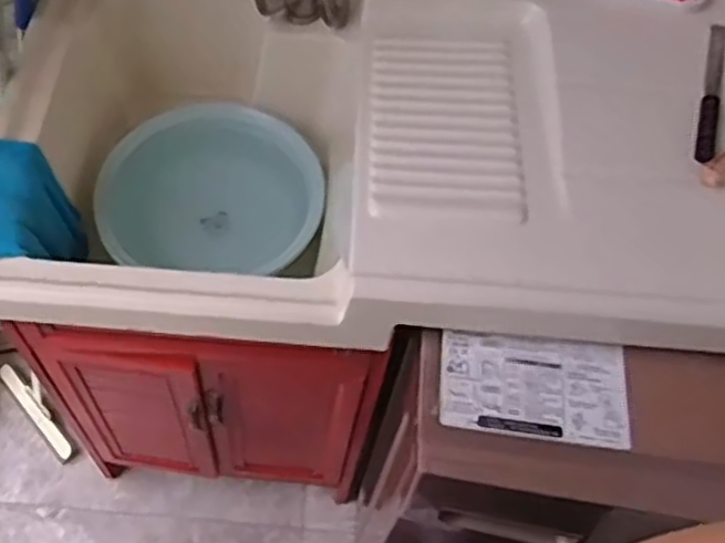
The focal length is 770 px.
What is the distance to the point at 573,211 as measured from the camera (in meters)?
0.891

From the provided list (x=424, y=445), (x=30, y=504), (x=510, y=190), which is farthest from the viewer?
(x=30, y=504)

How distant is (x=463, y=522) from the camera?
843mm

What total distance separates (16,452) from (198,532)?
1.471 ft

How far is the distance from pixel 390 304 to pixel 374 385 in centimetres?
31.0

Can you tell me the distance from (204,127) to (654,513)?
0.741 metres

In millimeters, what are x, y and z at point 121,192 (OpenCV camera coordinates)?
(-349, -113, 1072)

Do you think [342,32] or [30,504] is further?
[30,504]

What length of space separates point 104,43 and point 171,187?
10.32 inches

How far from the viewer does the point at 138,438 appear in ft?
4.368

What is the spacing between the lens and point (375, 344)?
34.28 inches

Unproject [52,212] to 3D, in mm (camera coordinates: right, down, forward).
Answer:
(-397, -76, 935)

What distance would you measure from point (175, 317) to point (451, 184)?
0.344 metres

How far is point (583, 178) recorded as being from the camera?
91.4 centimetres

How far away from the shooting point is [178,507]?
1529 millimetres

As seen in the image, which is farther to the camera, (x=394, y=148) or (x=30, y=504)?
(x=30, y=504)

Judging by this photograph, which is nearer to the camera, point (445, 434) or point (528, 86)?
point (445, 434)

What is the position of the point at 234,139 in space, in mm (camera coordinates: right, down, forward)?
(-191, -191, 1117)

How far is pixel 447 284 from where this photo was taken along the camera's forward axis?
812mm

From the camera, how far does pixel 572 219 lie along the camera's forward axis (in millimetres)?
886

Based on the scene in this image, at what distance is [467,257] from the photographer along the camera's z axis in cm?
83.3

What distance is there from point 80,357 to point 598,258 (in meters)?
0.674

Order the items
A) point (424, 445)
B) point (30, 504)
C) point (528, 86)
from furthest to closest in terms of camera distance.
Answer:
point (30, 504)
point (528, 86)
point (424, 445)
